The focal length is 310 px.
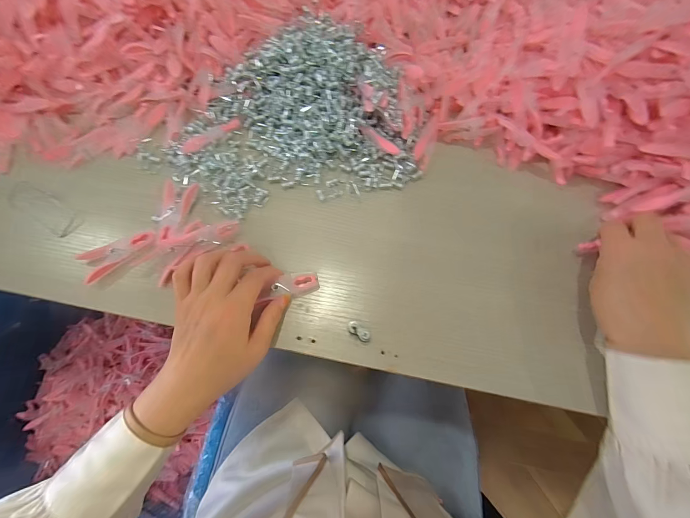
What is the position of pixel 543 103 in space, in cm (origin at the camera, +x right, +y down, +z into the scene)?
(23.9, -18.7, 37.2)

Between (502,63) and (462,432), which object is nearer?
(502,63)

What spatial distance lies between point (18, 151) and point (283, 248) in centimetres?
35.0

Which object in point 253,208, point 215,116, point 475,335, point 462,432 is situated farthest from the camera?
point 462,432

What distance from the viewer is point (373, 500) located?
0.28 m

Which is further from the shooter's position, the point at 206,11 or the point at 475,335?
the point at 206,11

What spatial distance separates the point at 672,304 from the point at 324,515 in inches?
12.71

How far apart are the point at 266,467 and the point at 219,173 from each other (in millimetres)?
379

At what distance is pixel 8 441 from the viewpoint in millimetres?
758

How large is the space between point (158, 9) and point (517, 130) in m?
0.49

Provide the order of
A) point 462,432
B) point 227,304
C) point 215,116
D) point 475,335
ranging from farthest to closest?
point 462,432
point 215,116
point 475,335
point 227,304

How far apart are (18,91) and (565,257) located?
0.71 meters

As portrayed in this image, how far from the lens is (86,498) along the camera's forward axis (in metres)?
0.23

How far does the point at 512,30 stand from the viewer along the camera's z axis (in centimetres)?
42.9

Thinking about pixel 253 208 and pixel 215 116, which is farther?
pixel 215 116

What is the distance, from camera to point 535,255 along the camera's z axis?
13.70 inches

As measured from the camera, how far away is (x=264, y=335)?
28.3cm

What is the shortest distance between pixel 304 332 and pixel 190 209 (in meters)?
0.19

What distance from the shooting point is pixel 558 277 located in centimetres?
33.6

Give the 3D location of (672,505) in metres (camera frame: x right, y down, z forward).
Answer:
(0.237, 0.177, 0.224)

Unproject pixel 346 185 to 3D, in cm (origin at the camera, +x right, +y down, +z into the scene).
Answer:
(0.2, -8.6, 36.6)

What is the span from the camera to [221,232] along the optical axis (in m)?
0.34

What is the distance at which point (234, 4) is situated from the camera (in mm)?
419
